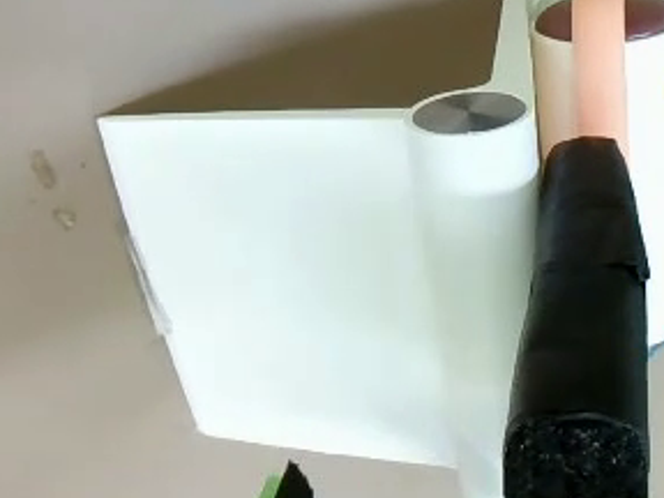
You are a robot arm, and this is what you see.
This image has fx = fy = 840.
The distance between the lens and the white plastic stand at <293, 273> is 20 centimetres.
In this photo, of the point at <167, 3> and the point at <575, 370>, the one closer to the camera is the point at <575, 370>.
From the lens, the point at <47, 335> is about 22 centimetres away.
